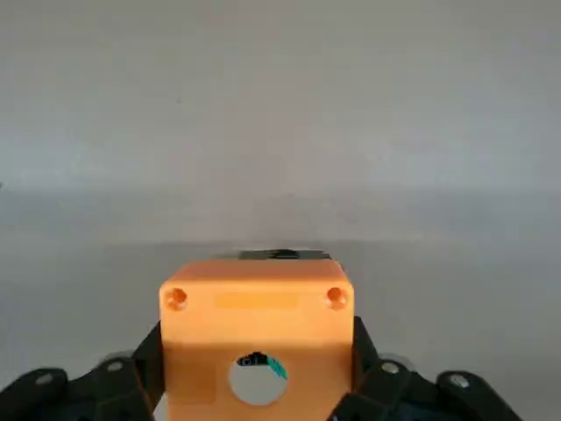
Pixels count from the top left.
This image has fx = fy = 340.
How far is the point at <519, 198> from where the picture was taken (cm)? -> 27.2
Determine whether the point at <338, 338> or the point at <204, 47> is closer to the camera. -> point at <338, 338>
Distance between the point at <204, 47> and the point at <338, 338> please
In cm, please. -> 22.2
